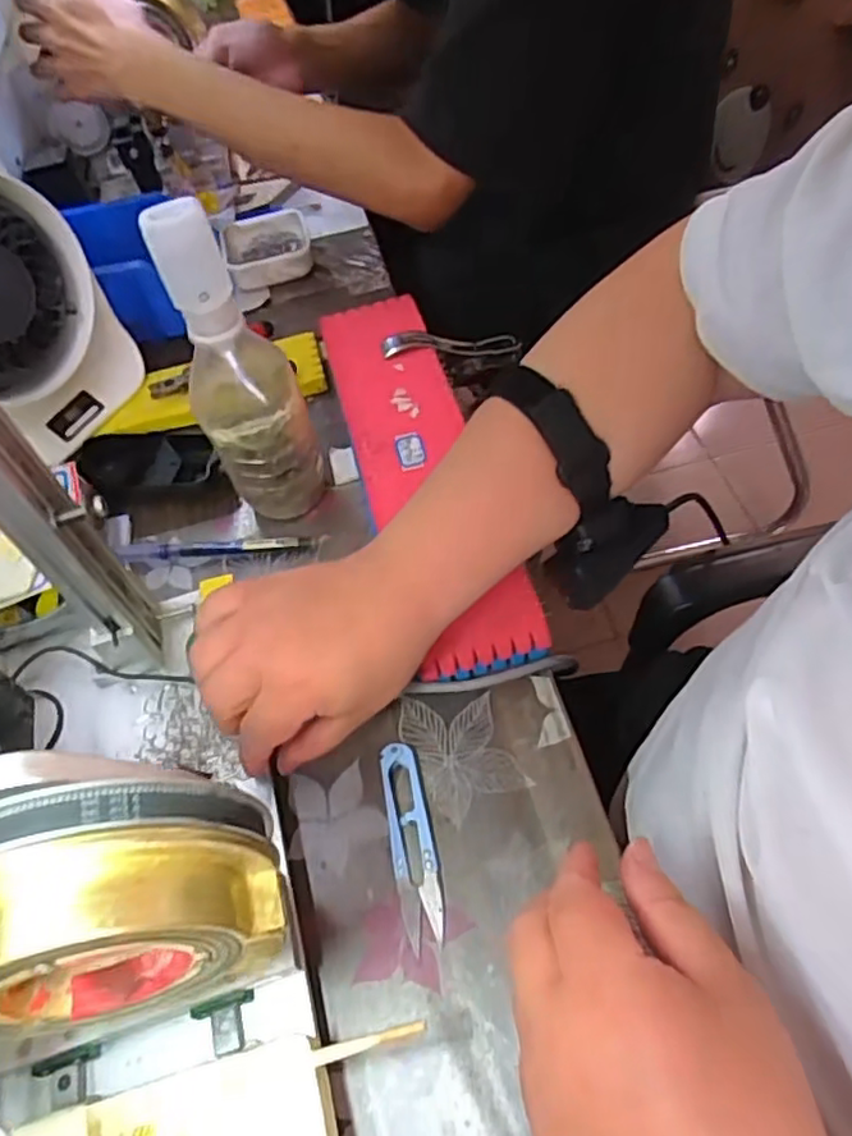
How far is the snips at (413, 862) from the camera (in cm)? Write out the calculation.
Edges: (396, 743), (436, 943)
True size ≈ 10.6 cm
Size in the image = √((436 - 396)² + (943 - 743)²) = 204 px
Focal length ≈ 770 px
Depth = focal length × true size / size in the image = 770 × 10.6 / 204 = 40.0 cm
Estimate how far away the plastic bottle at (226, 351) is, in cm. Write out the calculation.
Edges: (171, 199), (291, 519)
True size ≈ 20.7 cm
Size in the image = √((291 - 171)² + (519 - 199)²) = 342 px
Depth = focal length × true size / size in the image = 770 × 20.7 / 342 = 46.6 cm
